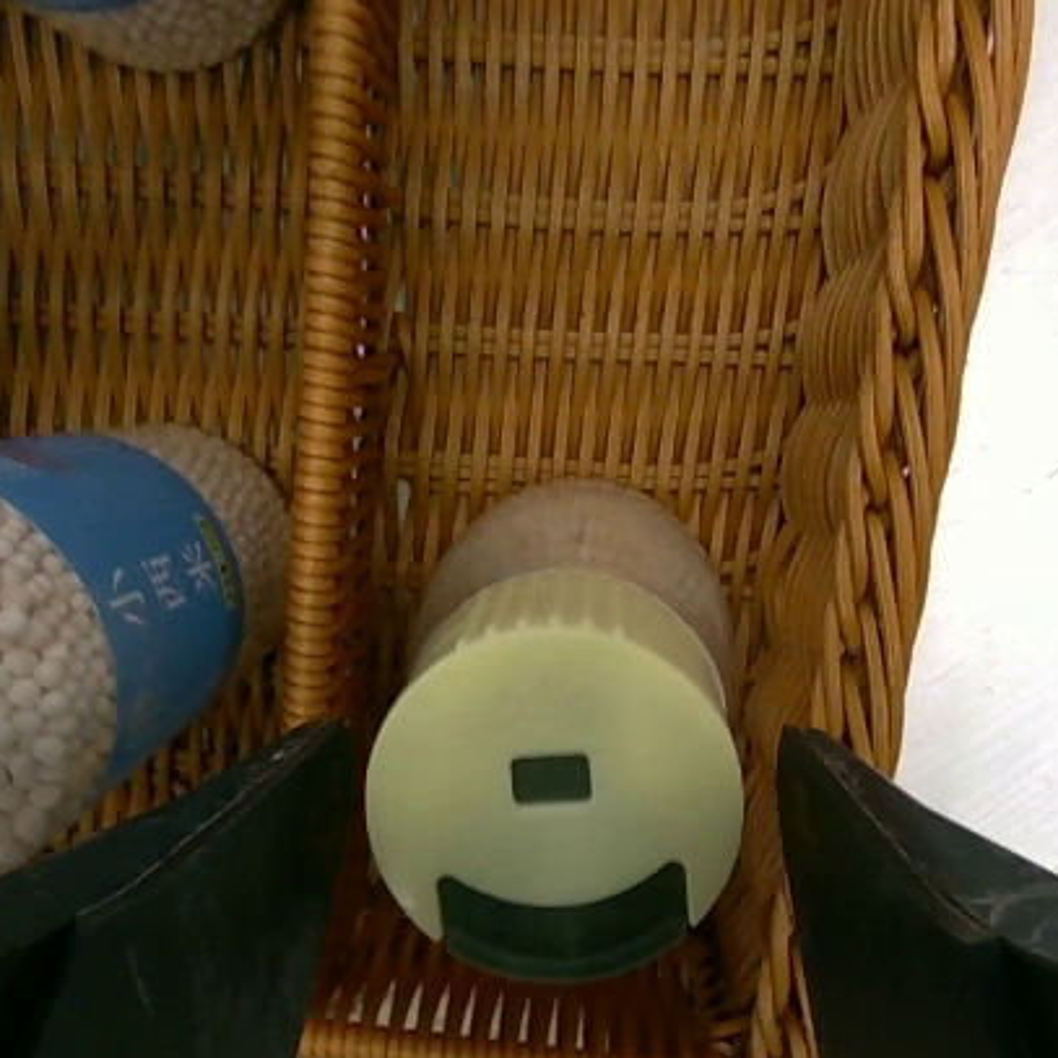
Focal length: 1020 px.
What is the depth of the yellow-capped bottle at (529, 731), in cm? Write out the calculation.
Physical span ≈ 4.0 cm
Opposite edges: (380, 731), (729, 731)
Span in the image = 729 − 380 = 349 px
Depth = focal length × physical span / span in the image = 1020 × 4.0 / 349 = 11.7 cm
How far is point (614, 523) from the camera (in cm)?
18.9
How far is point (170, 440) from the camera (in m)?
0.199
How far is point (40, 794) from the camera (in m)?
0.125
